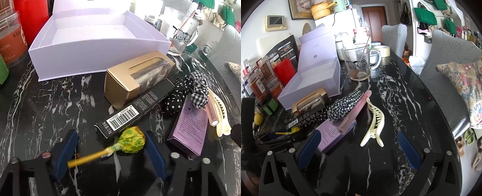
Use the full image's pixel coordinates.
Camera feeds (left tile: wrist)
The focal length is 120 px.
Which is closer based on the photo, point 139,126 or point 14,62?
point 139,126

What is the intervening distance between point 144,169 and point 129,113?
2.50 inches

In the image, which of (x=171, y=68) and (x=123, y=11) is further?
(x=123, y=11)

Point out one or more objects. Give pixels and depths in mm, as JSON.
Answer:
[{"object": "black barcode box", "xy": [135, 109], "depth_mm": 119}, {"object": "marble table", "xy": [33, 116], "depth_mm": 119}]

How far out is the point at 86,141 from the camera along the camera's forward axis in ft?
0.38

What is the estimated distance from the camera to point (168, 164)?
0.219 ft

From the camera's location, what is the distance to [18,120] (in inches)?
4.32

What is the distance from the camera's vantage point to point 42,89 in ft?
0.47

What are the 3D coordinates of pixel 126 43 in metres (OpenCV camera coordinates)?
(0.009, -0.076, 0.152)

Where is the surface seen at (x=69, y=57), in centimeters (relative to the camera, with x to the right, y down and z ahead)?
(-6.9, -5.6, 14.2)

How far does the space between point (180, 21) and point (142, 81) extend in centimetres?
18.3

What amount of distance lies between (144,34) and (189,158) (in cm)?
25.8

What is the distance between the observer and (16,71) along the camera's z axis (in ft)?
0.51

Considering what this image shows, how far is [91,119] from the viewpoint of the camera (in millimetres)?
132

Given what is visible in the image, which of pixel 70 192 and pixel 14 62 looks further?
pixel 14 62

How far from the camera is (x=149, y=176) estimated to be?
0.10 meters

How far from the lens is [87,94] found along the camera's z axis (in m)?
0.15

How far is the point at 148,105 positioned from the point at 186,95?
0.270 ft
